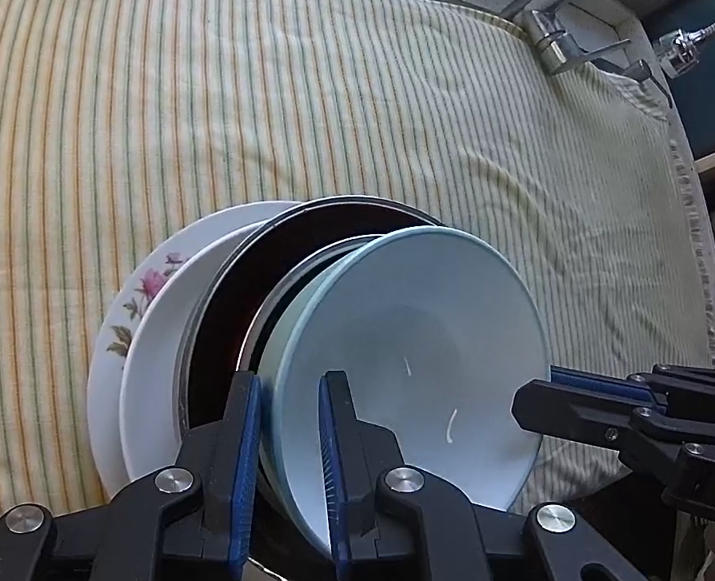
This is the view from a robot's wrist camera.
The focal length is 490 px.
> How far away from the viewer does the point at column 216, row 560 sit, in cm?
It's about 6.6 centimetres away.
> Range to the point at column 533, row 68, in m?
It's roughly 0.423 metres from the lens.
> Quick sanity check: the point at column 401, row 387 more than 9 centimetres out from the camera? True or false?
true
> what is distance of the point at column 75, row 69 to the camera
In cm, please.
Maybe 22.0 centimetres.
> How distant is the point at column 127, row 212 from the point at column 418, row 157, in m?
Straight line: 0.191 metres.
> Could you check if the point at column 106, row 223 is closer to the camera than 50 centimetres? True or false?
true
